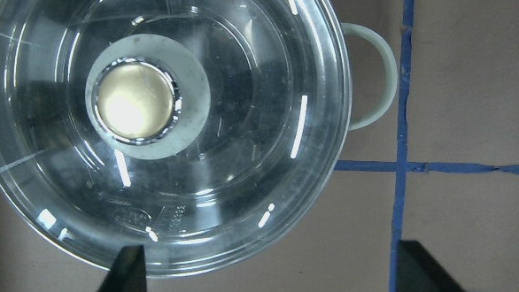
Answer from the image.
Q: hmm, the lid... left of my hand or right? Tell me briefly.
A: From what I can see, left.
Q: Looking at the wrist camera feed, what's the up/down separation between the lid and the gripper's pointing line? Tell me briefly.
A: Approximately 6.4 cm up.
